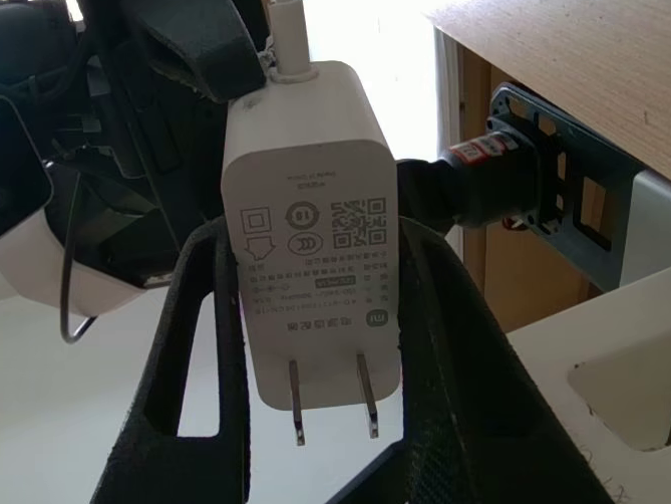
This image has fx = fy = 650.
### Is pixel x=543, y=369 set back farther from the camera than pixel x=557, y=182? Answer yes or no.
no

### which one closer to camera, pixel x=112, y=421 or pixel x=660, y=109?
pixel x=660, y=109

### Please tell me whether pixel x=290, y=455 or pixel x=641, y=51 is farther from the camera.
pixel x=290, y=455

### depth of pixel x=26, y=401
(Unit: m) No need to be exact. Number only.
2.17

